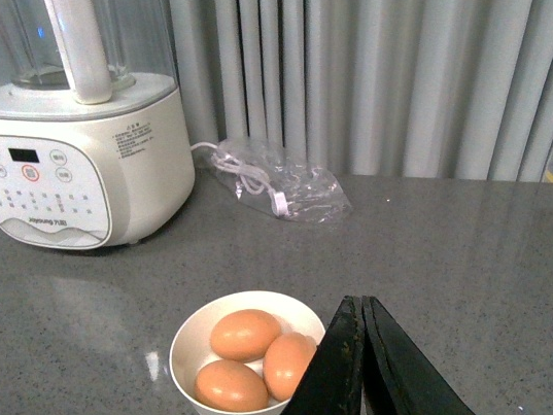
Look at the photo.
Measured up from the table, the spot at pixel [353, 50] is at 0.20m.
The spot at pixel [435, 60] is 0.19m above the table.
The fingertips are 0.22m off the table.
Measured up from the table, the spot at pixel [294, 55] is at 0.19m.
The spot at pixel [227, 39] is 0.21m above the table.
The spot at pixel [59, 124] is 0.17m above the table.
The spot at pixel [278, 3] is 0.26m above the table.
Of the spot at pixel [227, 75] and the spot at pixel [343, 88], the spot at pixel [343, 88] is lower.
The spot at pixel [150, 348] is 0.00m above the table.
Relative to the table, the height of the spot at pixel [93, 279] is 0.00m.
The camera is 0.29m above the table.
